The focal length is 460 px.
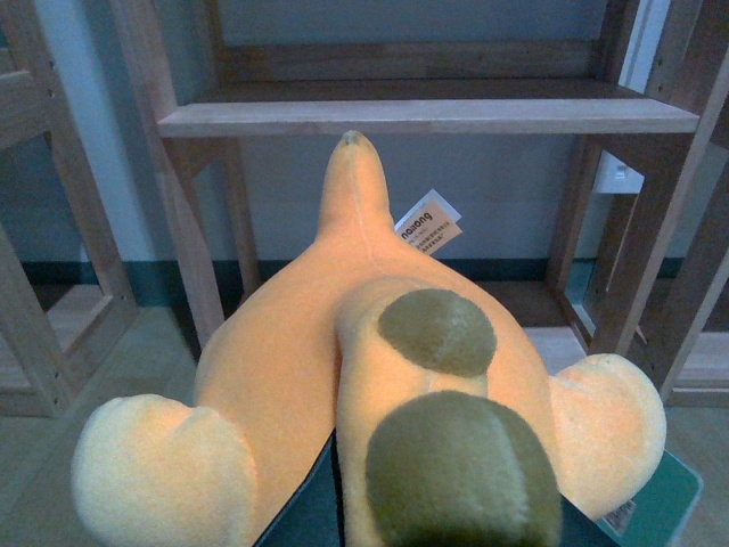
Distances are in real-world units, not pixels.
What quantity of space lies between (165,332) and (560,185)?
0.840 meters

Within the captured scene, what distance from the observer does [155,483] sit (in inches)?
4.60

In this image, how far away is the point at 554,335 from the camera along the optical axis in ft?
2.706

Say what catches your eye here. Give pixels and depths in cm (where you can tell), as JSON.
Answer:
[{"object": "soft yellow-orange plush animal", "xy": [285, 341]}, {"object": "floor", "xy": [149, 353], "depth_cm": 86.7}, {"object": "small white printed tag", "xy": [428, 225]}]

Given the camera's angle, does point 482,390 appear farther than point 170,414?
No

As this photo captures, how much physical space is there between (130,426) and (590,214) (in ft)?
2.902

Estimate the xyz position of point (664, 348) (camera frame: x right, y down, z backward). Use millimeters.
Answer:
(467, 110, -698)

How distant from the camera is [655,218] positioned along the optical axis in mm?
559

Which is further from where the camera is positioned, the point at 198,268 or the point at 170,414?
the point at 198,268

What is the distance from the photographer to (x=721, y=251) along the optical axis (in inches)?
22.95

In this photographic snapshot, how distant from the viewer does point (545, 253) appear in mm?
963

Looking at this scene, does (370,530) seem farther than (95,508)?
No

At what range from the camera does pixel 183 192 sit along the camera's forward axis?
0.556m

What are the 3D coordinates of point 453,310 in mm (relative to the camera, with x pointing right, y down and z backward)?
(15, 6, -77)

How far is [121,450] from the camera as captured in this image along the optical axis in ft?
0.394

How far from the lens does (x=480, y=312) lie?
81 millimetres

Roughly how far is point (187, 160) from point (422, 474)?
0.578 metres

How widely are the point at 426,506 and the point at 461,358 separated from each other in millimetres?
24
